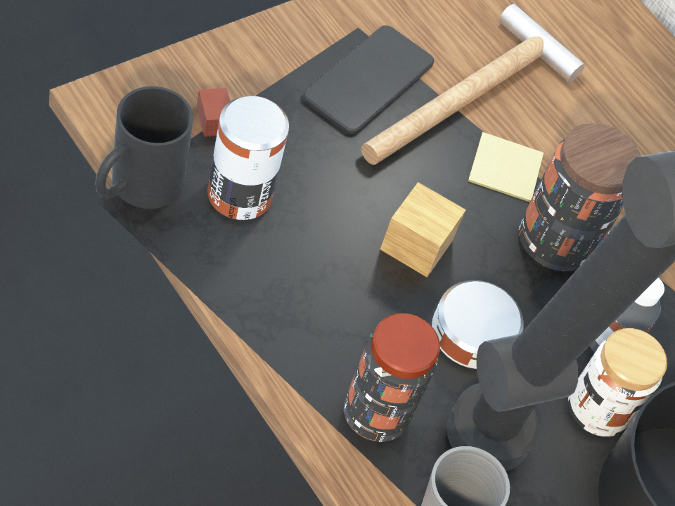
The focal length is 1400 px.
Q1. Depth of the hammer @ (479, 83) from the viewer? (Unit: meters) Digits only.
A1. 1.53

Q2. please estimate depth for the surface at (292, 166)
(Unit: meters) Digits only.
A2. 1.45

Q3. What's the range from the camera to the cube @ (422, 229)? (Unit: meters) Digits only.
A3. 1.36

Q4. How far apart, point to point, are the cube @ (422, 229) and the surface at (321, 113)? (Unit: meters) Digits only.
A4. 0.21

